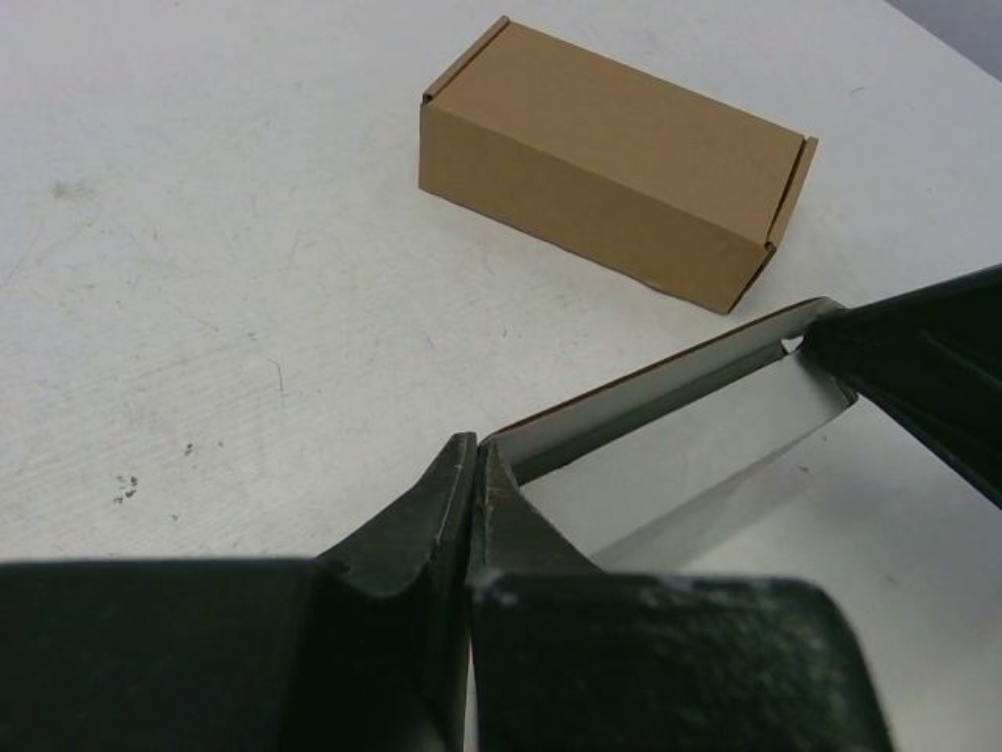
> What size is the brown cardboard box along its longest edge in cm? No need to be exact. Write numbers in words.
Eighteen centimetres
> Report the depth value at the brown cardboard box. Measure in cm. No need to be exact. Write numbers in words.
Twenty-eight centimetres
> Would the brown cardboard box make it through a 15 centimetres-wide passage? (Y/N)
Y
